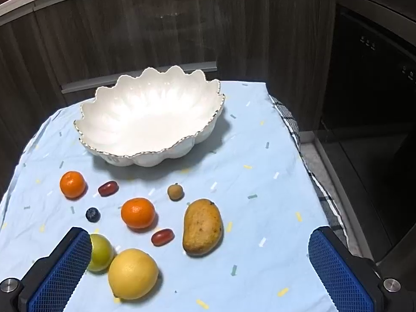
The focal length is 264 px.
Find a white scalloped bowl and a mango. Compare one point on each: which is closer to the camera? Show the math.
White scalloped bowl: at (153, 118), depth ≈ 54.0 cm
Mango: at (202, 227), depth ≈ 31.0 cm
Depths: 31.0 < 54.0
Answer: mango
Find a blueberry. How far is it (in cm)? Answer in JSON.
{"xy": [93, 214], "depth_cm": 36.0}
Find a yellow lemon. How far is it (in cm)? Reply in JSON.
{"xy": [132, 273], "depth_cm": 25.5}
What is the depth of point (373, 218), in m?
0.63
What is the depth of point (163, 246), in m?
0.33
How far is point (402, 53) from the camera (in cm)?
41.9
